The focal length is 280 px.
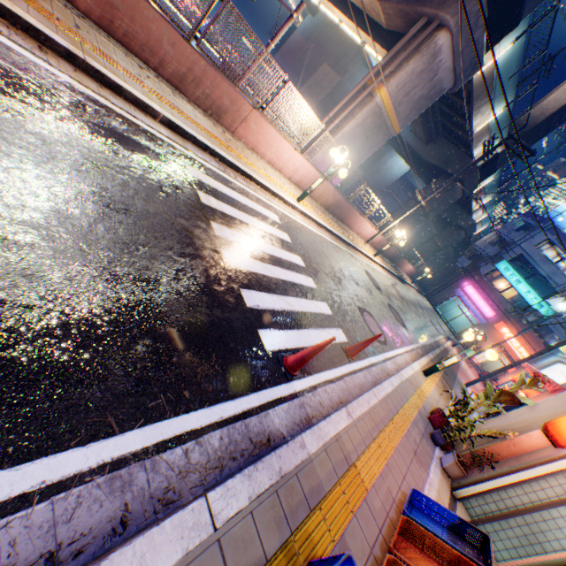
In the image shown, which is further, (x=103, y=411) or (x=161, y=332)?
(x=161, y=332)

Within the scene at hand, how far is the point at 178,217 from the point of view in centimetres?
427

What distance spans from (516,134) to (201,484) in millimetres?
8531

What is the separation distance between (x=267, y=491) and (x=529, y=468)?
5.24 meters

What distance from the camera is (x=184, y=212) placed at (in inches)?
177

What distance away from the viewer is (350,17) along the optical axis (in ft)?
47.3

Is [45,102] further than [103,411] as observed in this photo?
Yes

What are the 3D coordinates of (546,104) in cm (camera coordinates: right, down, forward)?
(1870, -1262, 2005)

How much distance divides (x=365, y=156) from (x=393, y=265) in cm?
1448

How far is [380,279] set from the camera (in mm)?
16688

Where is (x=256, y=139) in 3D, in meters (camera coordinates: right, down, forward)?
(-0.89, -4.74, 9.34)

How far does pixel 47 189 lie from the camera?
280cm

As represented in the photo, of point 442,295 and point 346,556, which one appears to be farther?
point 442,295

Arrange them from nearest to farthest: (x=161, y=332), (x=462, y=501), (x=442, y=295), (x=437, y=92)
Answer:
(x=161, y=332)
(x=462, y=501)
(x=437, y=92)
(x=442, y=295)

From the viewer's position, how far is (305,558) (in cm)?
232

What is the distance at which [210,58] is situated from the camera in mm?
6891

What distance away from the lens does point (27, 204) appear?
255 cm

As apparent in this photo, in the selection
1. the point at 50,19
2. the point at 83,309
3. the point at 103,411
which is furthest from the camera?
the point at 50,19

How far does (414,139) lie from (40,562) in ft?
96.1

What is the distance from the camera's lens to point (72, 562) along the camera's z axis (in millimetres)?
1512

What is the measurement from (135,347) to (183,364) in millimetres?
488

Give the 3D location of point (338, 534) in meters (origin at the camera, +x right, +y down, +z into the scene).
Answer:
(0.53, 2.41, 2.71)

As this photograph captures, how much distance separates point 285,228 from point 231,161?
2259 millimetres
